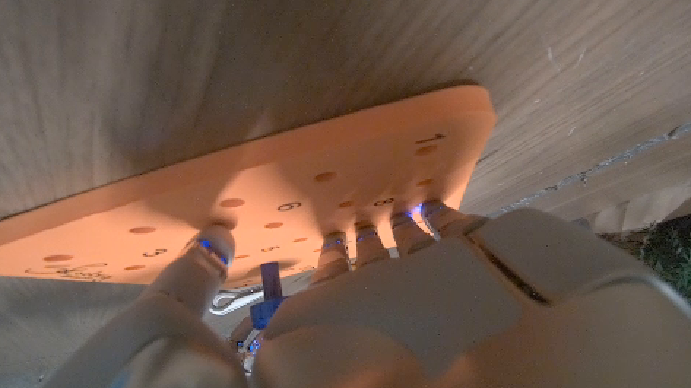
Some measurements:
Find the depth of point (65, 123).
The camera is 8.3 centimetres from point (65, 123).
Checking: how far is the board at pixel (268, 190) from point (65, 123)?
Straight line: 5.1 centimetres.
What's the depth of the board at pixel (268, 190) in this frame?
10.1 centimetres.
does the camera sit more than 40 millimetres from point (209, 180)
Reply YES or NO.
YES
